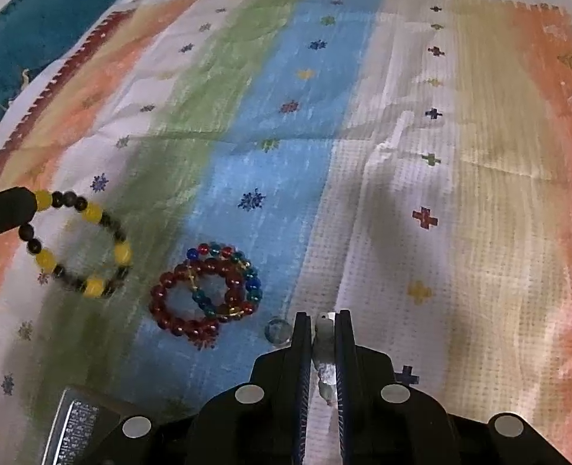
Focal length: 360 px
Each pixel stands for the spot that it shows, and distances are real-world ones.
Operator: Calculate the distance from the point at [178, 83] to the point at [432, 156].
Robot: 321 mm
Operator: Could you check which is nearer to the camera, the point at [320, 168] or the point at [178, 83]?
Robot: the point at [320, 168]
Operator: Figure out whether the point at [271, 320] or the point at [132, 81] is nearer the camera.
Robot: the point at [271, 320]
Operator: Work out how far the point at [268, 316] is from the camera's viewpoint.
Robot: 247 mm
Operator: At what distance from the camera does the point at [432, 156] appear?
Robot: 277 mm
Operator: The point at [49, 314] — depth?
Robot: 280 mm
